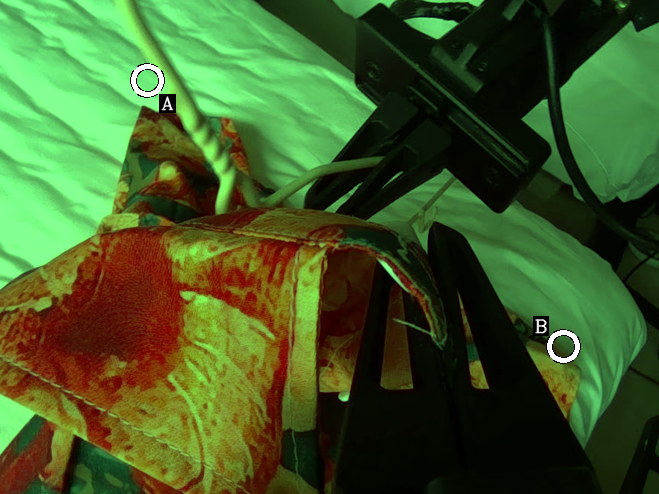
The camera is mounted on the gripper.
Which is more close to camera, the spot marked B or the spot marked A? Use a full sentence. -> When the spot marked B and the spot marked A are compared by distance to the camera, the closer is the spot marked B.
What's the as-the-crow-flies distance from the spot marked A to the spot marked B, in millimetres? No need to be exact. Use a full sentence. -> The vector from the spot marked A to the spot marked B has a length of 534 mm.
